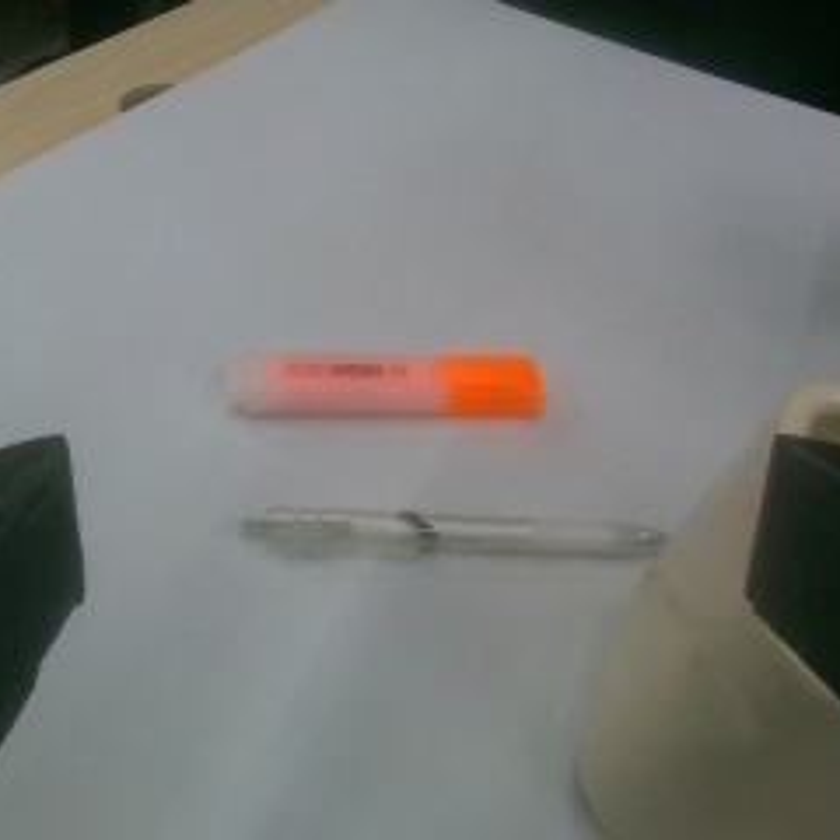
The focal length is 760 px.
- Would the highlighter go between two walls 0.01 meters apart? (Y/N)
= N
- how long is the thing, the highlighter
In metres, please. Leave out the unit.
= 0.118
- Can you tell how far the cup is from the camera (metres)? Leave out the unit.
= 0.140
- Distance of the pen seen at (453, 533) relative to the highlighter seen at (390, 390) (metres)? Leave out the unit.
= 0.060
